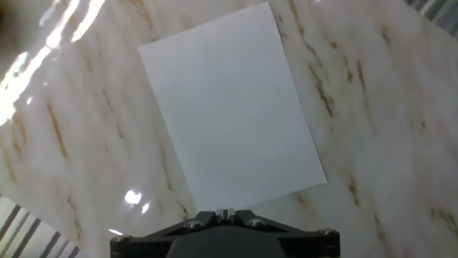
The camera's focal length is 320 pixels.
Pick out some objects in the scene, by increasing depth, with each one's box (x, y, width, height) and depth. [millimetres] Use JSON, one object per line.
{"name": "white paper sheet", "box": [139, 3, 187, 208], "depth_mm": 495}
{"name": "striped cloth", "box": [0, 196, 89, 62], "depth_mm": 534}

